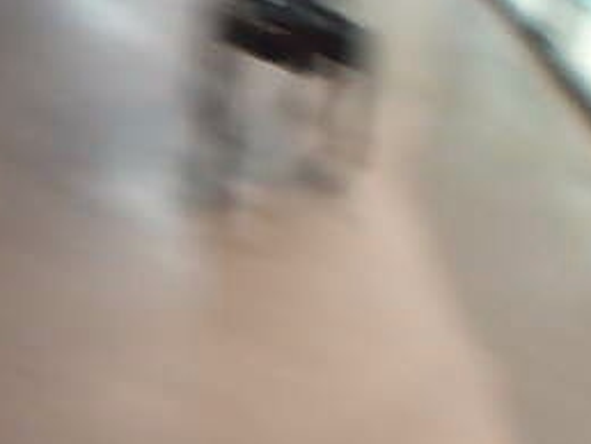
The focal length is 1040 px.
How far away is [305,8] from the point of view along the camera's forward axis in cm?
232.9

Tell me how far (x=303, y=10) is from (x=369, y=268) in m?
0.634

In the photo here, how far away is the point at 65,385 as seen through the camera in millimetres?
1633

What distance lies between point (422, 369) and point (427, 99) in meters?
1.253

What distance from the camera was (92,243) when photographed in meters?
1.989

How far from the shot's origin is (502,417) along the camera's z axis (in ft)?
5.630

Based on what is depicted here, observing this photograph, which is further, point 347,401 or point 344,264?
point 344,264

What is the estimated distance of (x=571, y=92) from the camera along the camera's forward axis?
3.088 metres

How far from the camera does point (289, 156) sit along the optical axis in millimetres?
2437

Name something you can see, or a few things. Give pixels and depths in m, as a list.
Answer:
- robot dog (285, 12): 2.326 m

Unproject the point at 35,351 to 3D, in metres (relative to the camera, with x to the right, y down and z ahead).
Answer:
(-0.392, 0.199, 1.696)

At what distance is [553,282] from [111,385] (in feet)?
3.084

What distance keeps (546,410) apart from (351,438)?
1.191 feet

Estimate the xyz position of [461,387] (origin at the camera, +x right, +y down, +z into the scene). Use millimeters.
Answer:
(283, 287, 1769)

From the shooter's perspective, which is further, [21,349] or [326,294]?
[326,294]

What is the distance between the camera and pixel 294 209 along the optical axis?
2.230 metres

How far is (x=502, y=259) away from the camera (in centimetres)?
217.3

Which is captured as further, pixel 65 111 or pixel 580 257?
pixel 65 111
